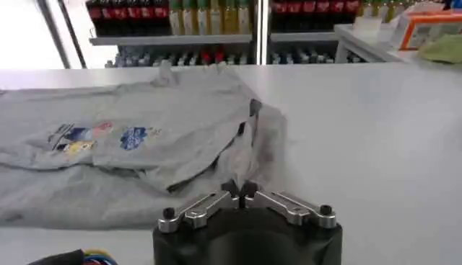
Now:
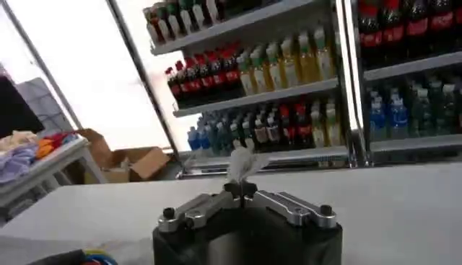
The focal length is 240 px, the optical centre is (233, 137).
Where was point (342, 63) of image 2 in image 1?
[257, 21]
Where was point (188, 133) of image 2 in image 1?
[105, 65]
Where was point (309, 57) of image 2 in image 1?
[232, 11]
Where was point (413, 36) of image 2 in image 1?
[306, 13]
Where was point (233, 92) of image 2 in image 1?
[159, 29]
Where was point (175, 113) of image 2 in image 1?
[91, 40]
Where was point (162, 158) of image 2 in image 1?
hidden
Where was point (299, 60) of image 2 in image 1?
[224, 12]
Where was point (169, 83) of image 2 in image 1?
[88, 4]
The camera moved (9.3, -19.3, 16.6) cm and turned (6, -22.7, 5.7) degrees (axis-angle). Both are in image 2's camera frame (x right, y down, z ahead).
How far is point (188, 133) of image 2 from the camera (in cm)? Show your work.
Same point in image 1: (105, 65)
Lens distortion: small
With the camera's turn undone = (105, 65) rotated by (-6, 22.7, -5.7) degrees = (208, 105)
Shift in y = 105 − 133 = -28 px
Pixels from centre = 105 − 137 = -32 px
Depth = (focal length × move down − pixels from centre × move ahead) / shift = (240 × (-19.3) − (-32) × 16.6) / (-28) = (-4632 − (-531.2)) / (-28) = -4100.8 / (-28) = 146.5 cm
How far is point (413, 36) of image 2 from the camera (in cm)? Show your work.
Same point in image 1: (306, 13)
Lens distortion: small
With the camera's turn undone = (306, 13) rotated by (-6, 22.7, -5.7) degrees = (408, 8)
Shift in y = 8 − 36 = -28 px
Pixels from centre = 8 − 137 = -129 px
Depth = (focal length × move down − pixels from centre × move ahead) / shift = (240 × (-19.3) − (-129) × 16.6) / (-28) = (-4632 − (-2141.4)) / (-28) = -2490.6 / (-28) = 89.0 cm
